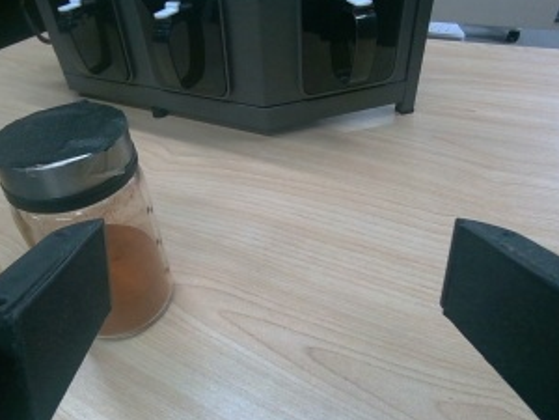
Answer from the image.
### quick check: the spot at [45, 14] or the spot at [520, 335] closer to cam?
the spot at [520, 335]

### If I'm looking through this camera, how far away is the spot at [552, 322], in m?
0.073m

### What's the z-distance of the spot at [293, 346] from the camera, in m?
0.205m

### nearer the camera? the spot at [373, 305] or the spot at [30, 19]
the spot at [373, 305]

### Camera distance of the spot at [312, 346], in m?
0.205m

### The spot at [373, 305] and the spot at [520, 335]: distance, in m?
0.145m

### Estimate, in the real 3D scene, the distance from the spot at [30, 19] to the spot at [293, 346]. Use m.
0.467m

